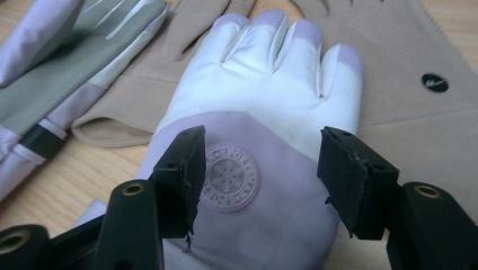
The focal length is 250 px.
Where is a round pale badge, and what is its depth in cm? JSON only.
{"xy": [231, 181], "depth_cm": 10.2}
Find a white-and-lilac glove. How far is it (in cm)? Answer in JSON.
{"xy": [259, 91], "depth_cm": 12.7}
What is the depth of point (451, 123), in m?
0.130
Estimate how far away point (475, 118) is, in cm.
12.9
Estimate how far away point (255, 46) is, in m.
0.143
